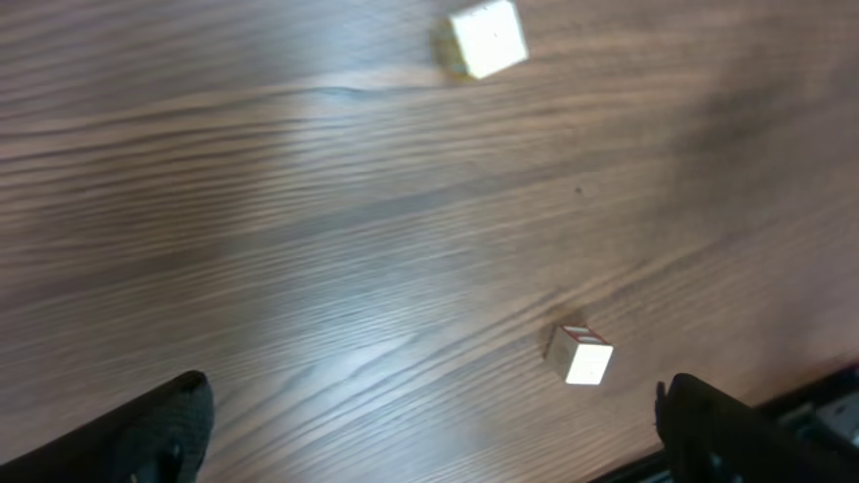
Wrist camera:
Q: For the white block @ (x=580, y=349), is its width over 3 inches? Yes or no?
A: no
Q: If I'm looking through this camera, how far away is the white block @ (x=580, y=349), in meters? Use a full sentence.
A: The white block @ (x=580, y=349) has a depth from the camera of 0.296 meters.
